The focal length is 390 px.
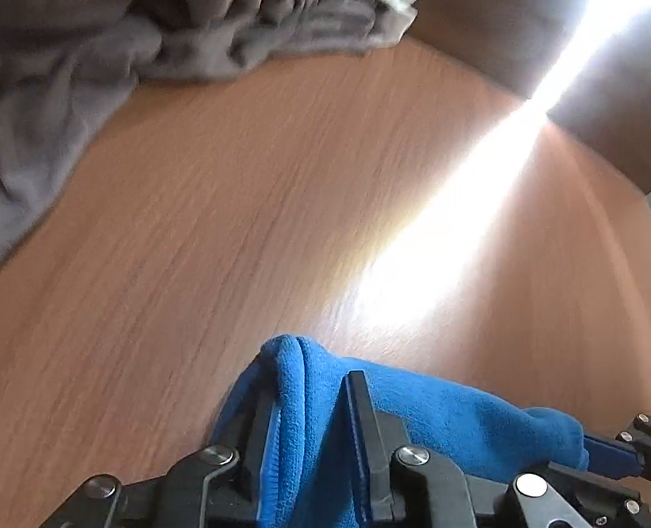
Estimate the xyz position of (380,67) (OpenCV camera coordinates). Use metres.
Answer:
(0.057, -0.200, 0.358)

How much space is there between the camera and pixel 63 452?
121 mm

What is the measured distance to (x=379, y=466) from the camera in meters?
0.073

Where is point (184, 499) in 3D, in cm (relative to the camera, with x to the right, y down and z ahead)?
(-2.6, 4.4, 5.9)

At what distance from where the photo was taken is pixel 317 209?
228 millimetres

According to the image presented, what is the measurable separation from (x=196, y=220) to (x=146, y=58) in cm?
13.4

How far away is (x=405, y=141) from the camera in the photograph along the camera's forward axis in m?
0.295

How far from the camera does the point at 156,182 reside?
20.6 centimetres

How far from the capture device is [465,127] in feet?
1.120

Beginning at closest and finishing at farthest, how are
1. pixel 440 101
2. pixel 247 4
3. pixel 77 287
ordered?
1. pixel 77 287
2. pixel 247 4
3. pixel 440 101

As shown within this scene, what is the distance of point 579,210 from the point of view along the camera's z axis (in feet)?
1.109

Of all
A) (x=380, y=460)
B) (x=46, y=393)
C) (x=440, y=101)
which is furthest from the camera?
(x=440, y=101)

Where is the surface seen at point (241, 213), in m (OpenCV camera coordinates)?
(-0.046, -0.028, 0.212)

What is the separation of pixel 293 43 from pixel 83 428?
0.336 metres

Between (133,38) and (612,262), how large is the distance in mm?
454

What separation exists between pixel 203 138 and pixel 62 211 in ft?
0.333

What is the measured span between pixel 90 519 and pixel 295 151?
0.236 m

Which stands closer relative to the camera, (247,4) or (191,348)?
(191,348)

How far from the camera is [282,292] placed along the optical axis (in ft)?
0.633

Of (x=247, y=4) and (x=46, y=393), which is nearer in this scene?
(x=46, y=393)

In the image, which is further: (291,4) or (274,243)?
(291,4)

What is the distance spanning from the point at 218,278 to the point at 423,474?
0.143m

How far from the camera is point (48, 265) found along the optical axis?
16.1 centimetres
